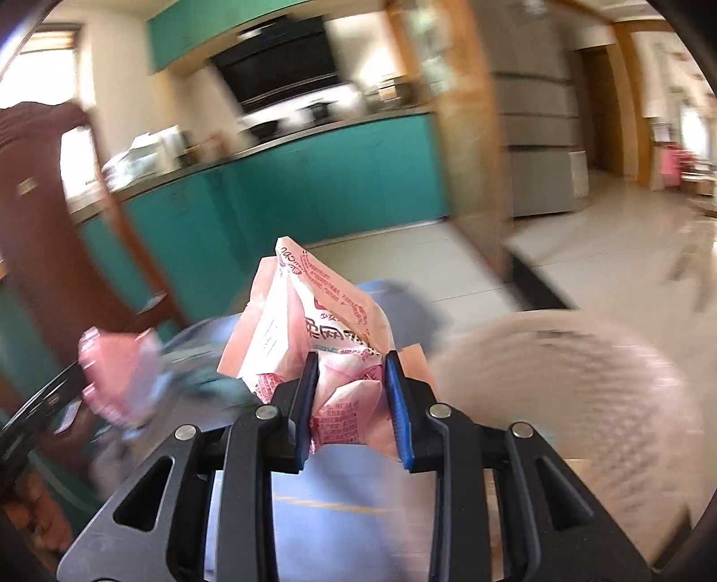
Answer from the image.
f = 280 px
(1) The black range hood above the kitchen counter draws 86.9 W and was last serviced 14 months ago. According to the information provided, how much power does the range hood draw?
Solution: The range hood draws 86.9 W.
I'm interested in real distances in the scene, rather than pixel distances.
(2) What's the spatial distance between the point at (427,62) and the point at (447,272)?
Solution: around 116 cm
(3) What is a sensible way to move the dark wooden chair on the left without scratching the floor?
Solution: Lift it; do not drag it.
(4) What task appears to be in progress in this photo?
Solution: The gripper appears to be picking up and moving a pink printed packet.
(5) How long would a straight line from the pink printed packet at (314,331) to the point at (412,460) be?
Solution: around 7 cm
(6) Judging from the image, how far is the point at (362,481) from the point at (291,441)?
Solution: around 16 cm
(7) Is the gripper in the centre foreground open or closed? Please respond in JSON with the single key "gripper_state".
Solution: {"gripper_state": "closed"}
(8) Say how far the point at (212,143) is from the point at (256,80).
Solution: around 61 cm
